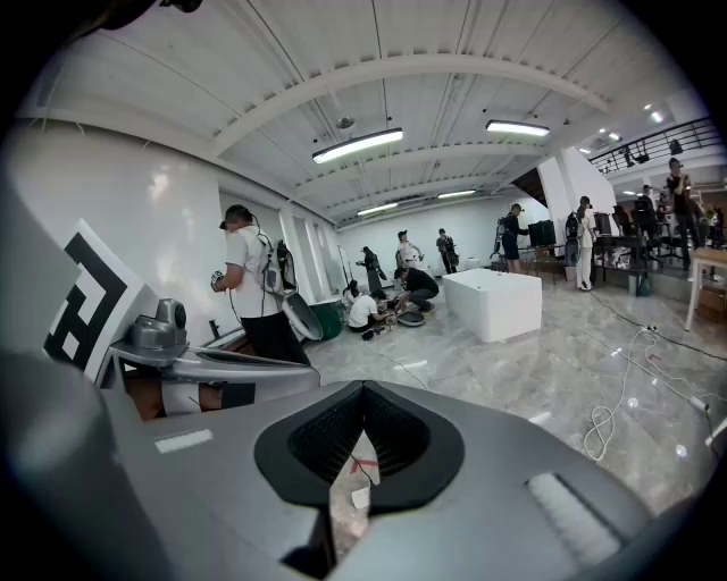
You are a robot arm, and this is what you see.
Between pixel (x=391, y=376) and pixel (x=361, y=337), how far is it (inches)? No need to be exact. 34 in
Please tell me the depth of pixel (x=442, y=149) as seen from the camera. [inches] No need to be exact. 90 in
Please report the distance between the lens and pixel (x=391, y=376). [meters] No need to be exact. 1.35 m
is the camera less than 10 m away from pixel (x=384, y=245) Yes
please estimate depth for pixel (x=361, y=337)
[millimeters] 2156 mm
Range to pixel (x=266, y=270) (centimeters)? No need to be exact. 103 cm
